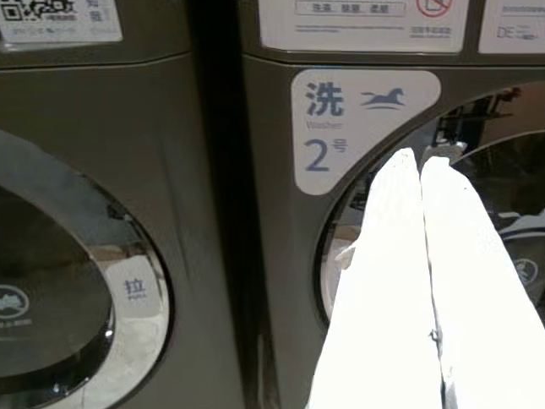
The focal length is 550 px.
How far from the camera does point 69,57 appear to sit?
1.869 ft

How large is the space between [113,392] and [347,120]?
1.896ft

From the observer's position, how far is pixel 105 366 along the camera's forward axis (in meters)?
0.858

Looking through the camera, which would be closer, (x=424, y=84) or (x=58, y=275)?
(x=424, y=84)

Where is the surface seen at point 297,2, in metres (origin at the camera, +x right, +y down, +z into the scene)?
(0.025, -0.191, 0.527)

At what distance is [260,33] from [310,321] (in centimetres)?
42.5

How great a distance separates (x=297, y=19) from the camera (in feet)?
1.762

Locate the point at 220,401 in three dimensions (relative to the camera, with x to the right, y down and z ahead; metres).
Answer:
(-0.083, 0.330, 0.946)

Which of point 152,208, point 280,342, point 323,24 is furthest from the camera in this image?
point 280,342

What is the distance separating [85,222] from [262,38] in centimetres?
31.7

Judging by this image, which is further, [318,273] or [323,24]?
[318,273]

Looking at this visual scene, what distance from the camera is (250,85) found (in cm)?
60.3

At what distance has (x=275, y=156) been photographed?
2.126 feet

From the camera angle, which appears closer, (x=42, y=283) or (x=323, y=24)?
(x=323, y=24)

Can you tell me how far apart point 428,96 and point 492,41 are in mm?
85

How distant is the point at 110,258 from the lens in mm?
741

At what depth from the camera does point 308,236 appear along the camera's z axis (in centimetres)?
70.9

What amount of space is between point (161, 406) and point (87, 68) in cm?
58.2

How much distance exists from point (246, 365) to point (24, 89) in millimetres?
556

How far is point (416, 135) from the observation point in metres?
0.607

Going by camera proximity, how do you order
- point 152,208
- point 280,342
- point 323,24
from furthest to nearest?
point 280,342
point 152,208
point 323,24

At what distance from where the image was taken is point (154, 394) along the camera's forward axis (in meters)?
0.910

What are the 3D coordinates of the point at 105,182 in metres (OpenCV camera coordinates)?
(-0.186, -0.025, 0.669)
